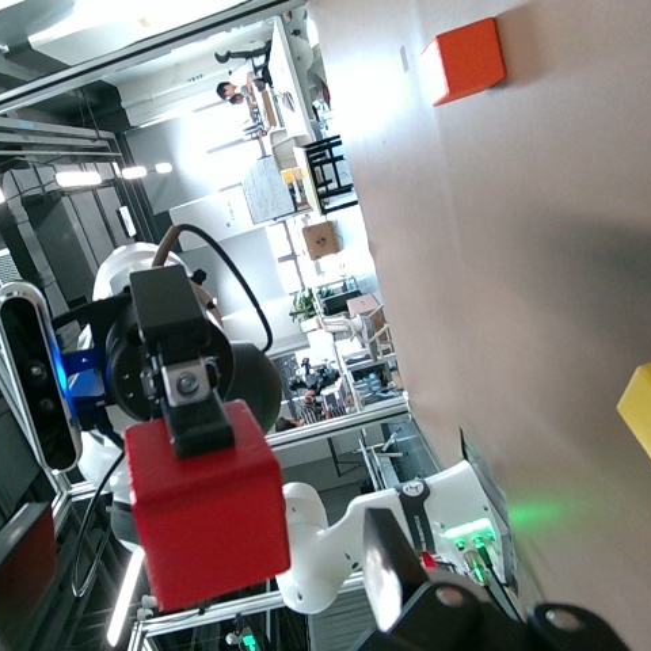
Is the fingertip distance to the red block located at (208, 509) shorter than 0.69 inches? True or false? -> false
